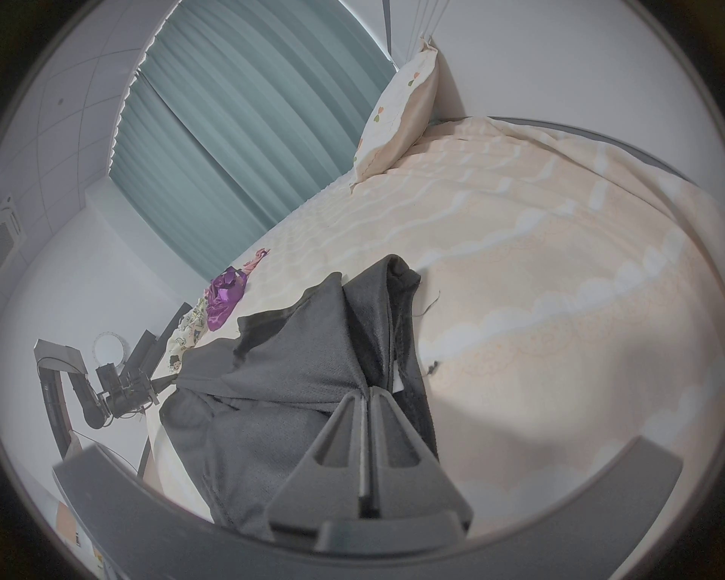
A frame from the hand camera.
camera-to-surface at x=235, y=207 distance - 1.54 m
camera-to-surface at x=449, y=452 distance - 0.06 m
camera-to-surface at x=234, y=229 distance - 1.69 m
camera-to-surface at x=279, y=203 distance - 1.57 m
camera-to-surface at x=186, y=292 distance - 2.14 m
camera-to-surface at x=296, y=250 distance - 0.40 m
